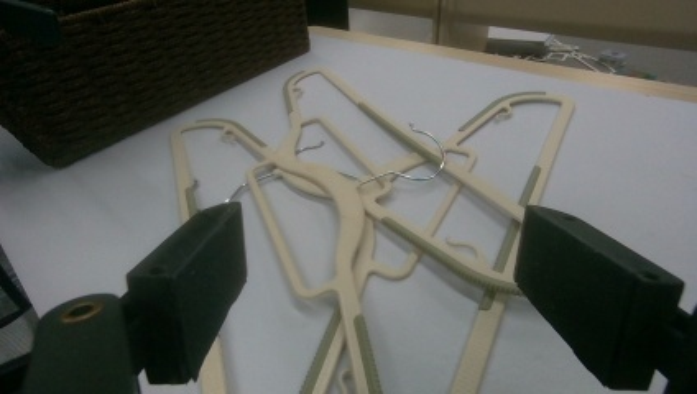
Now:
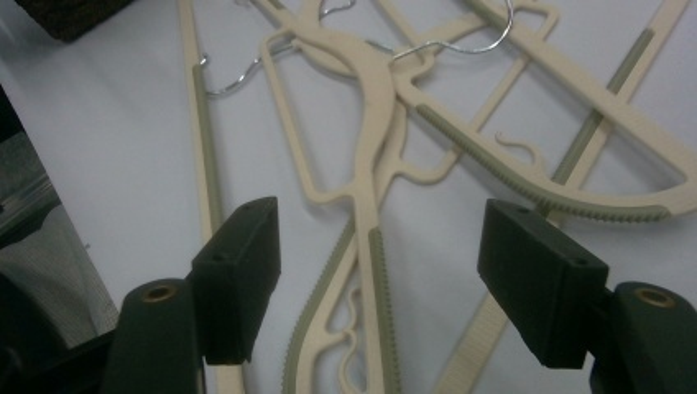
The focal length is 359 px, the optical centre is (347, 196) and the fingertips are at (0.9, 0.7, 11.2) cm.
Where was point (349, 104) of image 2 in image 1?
[325, 219]
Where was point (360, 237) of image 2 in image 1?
[346, 323]
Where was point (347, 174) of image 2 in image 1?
[329, 274]
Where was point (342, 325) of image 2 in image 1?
out of view
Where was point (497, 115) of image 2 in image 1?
[444, 225]
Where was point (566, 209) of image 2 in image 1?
[506, 291]
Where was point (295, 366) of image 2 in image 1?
out of view
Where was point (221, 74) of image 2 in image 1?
[210, 196]
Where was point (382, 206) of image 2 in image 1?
[361, 298]
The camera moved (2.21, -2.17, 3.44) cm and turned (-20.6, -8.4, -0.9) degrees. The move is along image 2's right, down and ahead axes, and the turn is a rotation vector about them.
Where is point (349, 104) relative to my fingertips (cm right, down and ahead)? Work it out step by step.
Match in image 1: (325, 219)
Lens distortion: small
Corrected for the turn = (325, 219) rotated by (20.6, 8.4, 0.9) degrees = (379, 86)
Shift in x = 379 - 349 = 30 px
Pixels from centre = 379 - 347 = 32 px
Depth = (focal length · move right - pixels from centre · move ahead) / shift = (359 · 2.21 - 32 · 3.44) / 30 = (793.39 - 110.08) / 30 = 683.31 / 30 = 22.8 cm
Right of the camera = (x - centre x) · depth / focal length = (349 - 347) · 22.8 / 359 = 0.1 cm
Down from the camera = (y - centre y) · depth / focal length = (104 - 196) · 22.8 / 359 = -5.8 cm
From the fingertips = (right, down, depth) - fingertips = (0.1, -5.8, 22.8) - (0.9, 0.7, 11.2) = (-0.8, -6.5, 11.6) cm
Would the fingertips close on that exact spot? no
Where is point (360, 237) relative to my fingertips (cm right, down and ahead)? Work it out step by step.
Match in image 1: (346, 323)
Lens distortion: small
Corrected for the turn = (346, 323) rotated by (20.6, 8.4, 0.9) degrees = (397, 190)
Shift in y = 190 - 237 = -47 px
Pixels from centre = 190 - 196 = -6 px
Depth = (focal length · move down - pixels from centre · move ahead) / shift = (359 · (-2.17) - (-6) · 3.44) / (-47) = (-779.03 - (-20.64)) / (-47) = -758.39 / (-47) = 16.1 cm
Right of the camera = (x - centre x) · depth / focal length = (360 - 347) · 16.1 / 359 = 0.6 cm
Down from the camera = (y - centre y) · depth / focal length = (237 - 196) · 16.1 / 359 = 1.8 cm
From the fingertips = (right, down, depth) - fingertips = (0.6, 1.8, 16.1) - (0.9, 0.7, 11.2) = (-0.3, 1.1, 4.9) cm
Would the fingertips close on that exact spot? no
